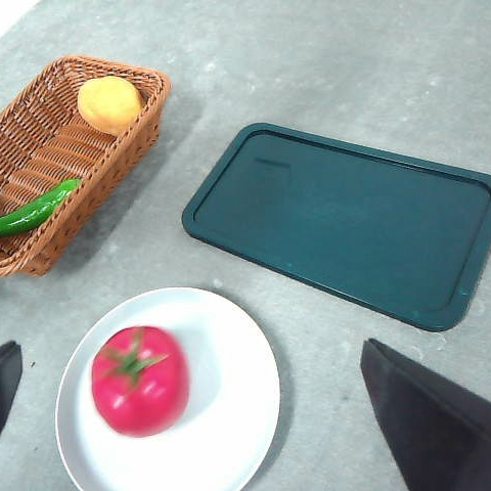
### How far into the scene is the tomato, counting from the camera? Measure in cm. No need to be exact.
The estimated depth of the tomato from the camera is 34 cm.

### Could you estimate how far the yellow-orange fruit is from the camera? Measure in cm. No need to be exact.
The distance between the camera and the yellow-orange fruit comes out to 51 cm.

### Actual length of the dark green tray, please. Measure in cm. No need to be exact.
The actual length of the dark green tray is close to 27 cm.

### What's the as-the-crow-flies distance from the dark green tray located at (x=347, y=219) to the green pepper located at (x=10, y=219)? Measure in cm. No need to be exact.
From the dark green tray to the green pepper it is 34 cm.

